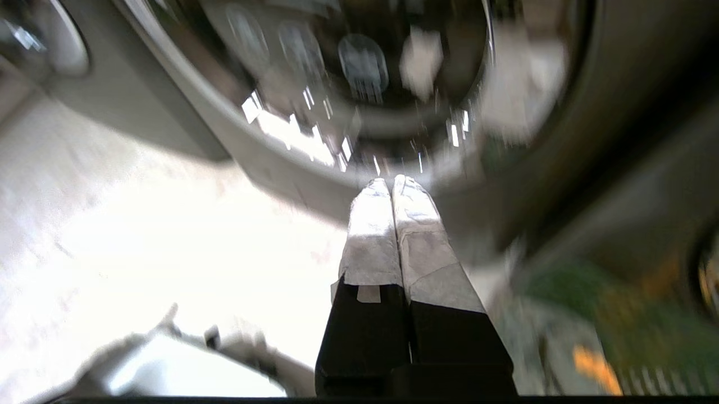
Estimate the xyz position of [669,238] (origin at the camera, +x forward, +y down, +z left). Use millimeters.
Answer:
(390, 43, -329)

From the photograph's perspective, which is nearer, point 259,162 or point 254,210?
point 259,162

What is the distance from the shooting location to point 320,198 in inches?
32.64

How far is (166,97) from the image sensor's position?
777 mm

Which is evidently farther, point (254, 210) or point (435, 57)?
point (254, 210)

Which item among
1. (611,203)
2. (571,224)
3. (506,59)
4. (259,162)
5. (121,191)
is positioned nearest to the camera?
(506,59)

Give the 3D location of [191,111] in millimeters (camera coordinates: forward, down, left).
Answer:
(824, -197, 388)

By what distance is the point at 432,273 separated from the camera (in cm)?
8.3

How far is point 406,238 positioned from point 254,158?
75.5cm

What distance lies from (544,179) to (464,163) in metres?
0.10

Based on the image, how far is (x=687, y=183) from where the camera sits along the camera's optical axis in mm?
325

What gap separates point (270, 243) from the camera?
92.8 cm

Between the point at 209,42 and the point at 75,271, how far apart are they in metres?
0.82

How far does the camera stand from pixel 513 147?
408 mm

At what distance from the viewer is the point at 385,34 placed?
0.35m

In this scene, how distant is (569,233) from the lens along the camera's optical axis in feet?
1.66

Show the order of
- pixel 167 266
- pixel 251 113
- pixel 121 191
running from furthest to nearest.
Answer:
pixel 121 191
pixel 167 266
pixel 251 113

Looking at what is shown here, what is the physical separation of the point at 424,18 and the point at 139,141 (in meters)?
1.11

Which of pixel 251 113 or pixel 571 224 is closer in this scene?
pixel 571 224

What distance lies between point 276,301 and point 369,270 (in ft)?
2.73

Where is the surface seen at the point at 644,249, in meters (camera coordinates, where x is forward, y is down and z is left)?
(0.428, 0.060, -0.331)

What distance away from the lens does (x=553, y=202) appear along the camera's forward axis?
511mm

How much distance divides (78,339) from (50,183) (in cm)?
52.8
